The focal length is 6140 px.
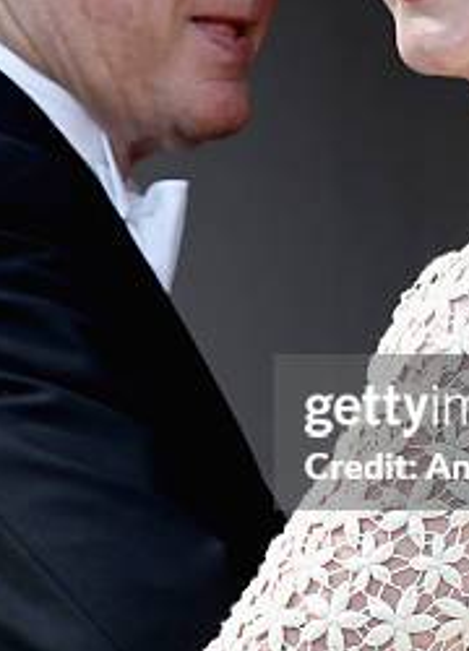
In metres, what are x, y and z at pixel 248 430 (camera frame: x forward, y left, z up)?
(9.27, -0.02, -0.16)

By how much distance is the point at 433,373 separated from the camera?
4.46 meters

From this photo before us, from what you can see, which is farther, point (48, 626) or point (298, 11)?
point (298, 11)

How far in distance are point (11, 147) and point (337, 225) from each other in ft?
12.1

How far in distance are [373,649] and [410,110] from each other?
494cm

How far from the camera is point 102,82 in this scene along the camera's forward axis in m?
6.32

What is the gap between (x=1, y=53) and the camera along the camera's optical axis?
6.17 meters

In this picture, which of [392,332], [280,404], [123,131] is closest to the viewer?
[392,332]

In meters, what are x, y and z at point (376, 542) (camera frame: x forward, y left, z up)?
(4.43, -0.10, -0.16)

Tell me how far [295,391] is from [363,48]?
2.60ft

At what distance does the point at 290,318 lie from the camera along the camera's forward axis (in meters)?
9.26

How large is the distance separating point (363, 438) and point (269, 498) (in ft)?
4.27

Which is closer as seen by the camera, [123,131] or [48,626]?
[48,626]

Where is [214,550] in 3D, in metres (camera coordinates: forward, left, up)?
(5.18, 0.02, -0.19)

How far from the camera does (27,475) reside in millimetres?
5142

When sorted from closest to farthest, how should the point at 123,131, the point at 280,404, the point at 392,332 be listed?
1. the point at 392,332
2. the point at 123,131
3. the point at 280,404

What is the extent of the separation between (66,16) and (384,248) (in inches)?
123

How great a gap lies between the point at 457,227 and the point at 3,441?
4249 mm

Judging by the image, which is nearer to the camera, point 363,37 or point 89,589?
point 89,589

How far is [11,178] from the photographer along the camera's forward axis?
5.60 meters

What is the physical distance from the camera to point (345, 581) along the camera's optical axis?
443 centimetres

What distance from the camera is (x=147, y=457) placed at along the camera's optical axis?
529 centimetres

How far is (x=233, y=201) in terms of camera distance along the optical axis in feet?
30.4
